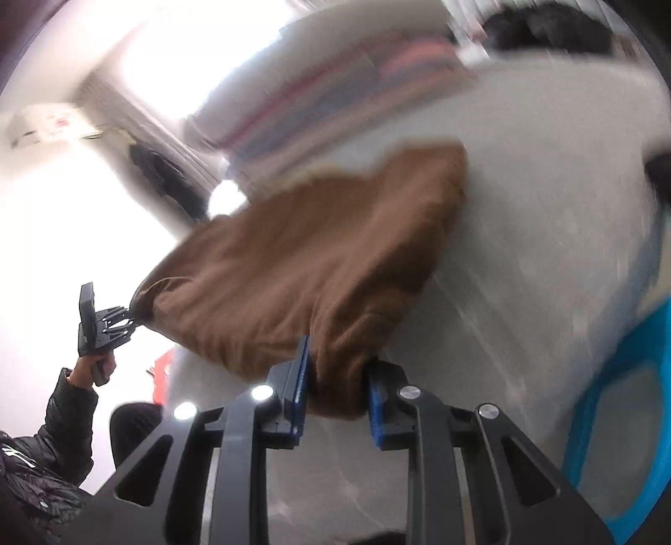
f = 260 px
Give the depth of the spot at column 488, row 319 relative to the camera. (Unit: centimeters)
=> About 18.3 cm from the camera.
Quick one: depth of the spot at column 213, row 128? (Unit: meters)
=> Roughly 0.633 m from the viewpoint.
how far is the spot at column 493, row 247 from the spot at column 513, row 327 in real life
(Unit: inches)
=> I'd say 3.3 in.
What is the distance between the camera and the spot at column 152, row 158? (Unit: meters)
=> The depth is 1.841 m.
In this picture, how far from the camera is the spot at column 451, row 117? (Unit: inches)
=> The depth is 14.9 in.
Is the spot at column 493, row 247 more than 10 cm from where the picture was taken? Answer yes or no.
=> Yes
